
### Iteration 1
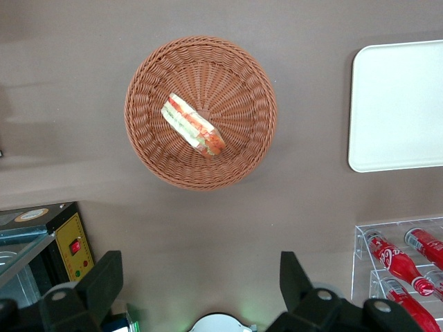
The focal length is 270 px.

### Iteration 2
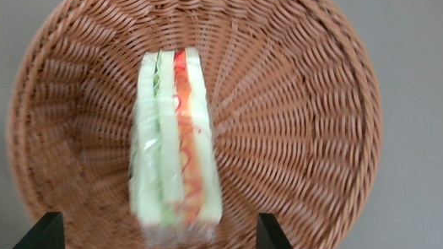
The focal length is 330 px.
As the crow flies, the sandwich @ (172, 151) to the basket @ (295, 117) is 146 millimeters.
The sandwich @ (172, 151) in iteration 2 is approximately 56 millimeters in width.
